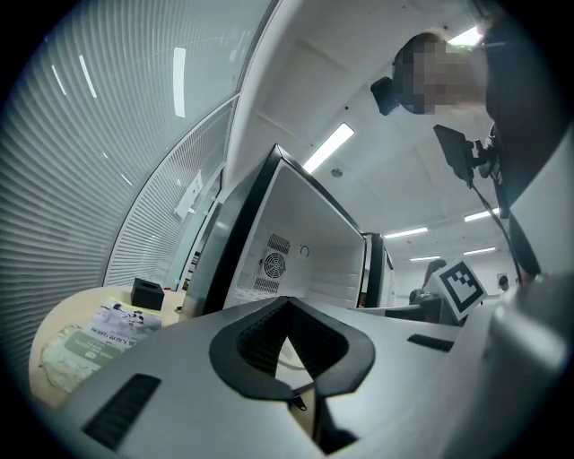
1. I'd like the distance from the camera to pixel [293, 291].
It's about 47.5 cm away.
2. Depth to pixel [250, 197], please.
Looks like 18.1 cm.
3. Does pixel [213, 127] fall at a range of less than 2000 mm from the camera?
Yes
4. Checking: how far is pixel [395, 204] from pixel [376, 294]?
Around 390.4 cm, point to point.
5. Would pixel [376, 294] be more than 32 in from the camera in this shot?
No
